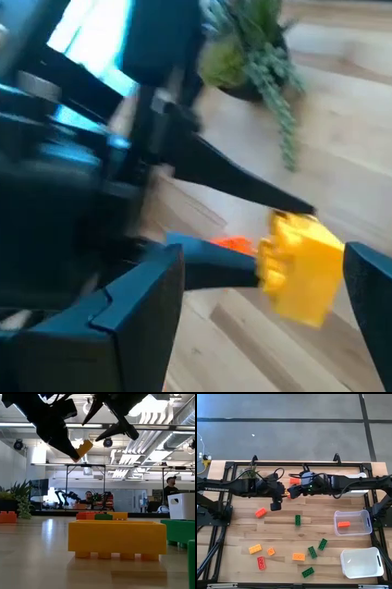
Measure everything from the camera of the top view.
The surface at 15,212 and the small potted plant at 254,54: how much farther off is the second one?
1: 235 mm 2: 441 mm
1: 235 mm
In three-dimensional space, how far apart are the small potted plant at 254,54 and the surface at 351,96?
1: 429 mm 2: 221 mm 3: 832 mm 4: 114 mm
4: 114 mm
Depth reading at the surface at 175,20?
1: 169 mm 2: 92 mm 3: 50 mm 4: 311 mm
1: 169 mm
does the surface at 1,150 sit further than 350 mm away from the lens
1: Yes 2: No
2: No
